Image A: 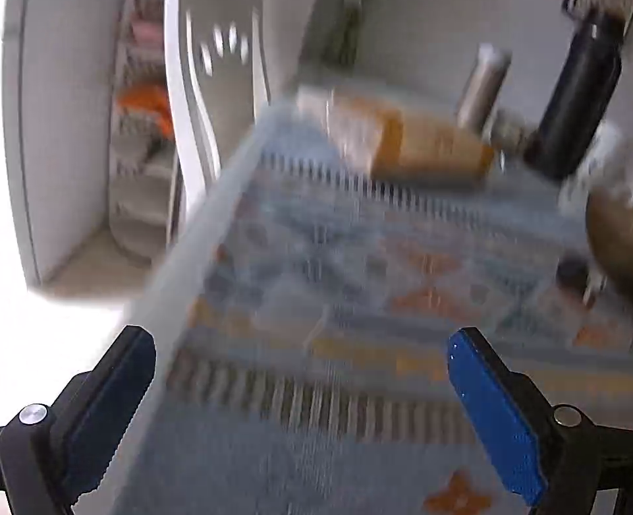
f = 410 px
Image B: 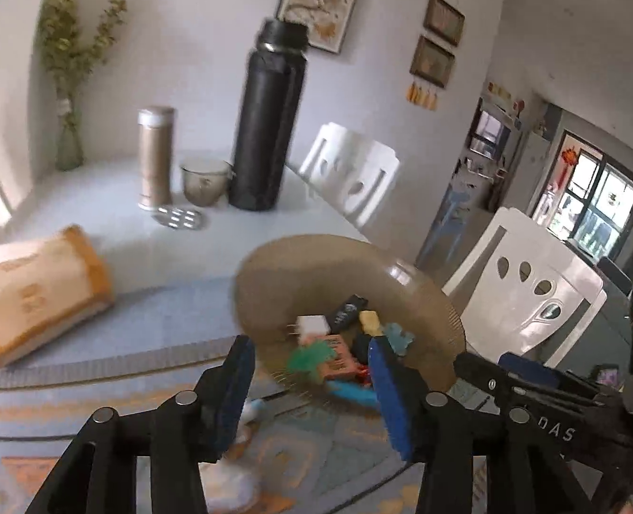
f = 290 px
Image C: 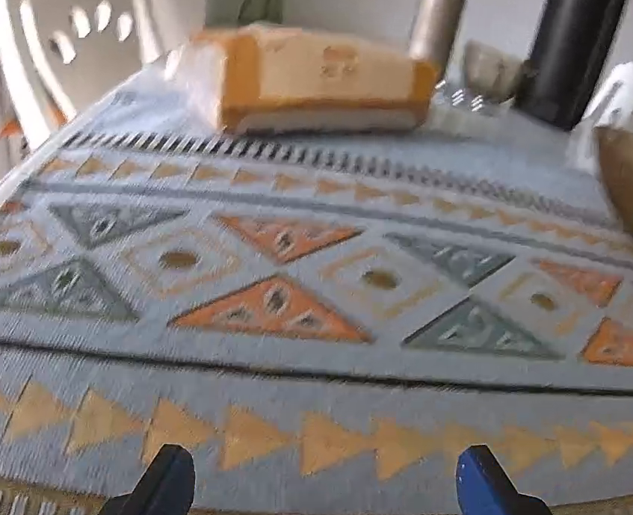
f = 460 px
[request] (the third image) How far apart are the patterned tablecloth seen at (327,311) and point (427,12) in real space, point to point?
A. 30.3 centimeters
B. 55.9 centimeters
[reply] B.
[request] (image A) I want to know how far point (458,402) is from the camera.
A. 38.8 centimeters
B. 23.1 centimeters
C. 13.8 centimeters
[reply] B.
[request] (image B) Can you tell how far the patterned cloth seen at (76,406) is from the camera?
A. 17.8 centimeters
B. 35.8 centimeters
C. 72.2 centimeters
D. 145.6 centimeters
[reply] A.
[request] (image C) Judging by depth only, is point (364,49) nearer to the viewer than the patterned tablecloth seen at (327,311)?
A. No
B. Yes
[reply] A.
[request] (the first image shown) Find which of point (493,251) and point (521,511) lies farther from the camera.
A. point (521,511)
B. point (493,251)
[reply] B.
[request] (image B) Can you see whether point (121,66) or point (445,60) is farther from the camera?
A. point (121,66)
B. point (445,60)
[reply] B.
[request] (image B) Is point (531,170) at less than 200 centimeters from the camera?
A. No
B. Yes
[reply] A.
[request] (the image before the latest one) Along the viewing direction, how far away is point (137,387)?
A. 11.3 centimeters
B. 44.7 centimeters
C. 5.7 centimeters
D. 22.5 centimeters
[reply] D.
